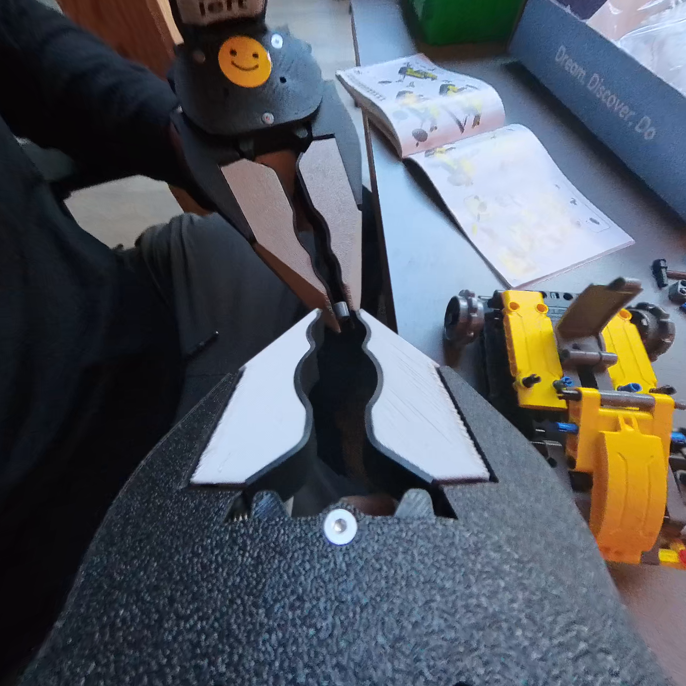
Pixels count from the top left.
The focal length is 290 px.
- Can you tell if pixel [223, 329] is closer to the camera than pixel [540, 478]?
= No
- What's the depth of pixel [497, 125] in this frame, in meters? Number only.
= 0.311
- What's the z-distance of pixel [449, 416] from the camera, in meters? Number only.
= 0.079
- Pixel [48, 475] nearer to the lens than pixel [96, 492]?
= Yes
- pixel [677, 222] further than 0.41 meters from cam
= No
